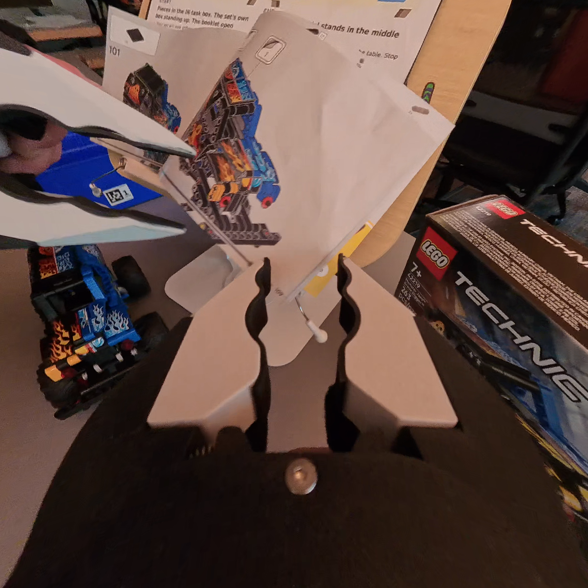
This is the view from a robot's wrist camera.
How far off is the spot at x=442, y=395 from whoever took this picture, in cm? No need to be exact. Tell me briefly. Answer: Along the camera's viewing axis, the spot at x=442, y=395 is 7cm out.
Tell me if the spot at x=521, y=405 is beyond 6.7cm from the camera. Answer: yes
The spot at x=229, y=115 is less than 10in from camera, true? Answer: yes
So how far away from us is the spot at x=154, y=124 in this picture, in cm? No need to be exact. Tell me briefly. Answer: The camera sees the spot at x=154, y=124 at a depth of 13cm.
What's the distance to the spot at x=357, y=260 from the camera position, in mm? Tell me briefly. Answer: The distance between the lens and the spot at x=357, y=260 is 200mm.
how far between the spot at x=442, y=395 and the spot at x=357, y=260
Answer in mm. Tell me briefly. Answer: From the spot at x=442, y=395 to the spot at x=357, y=260 it is 143mm.
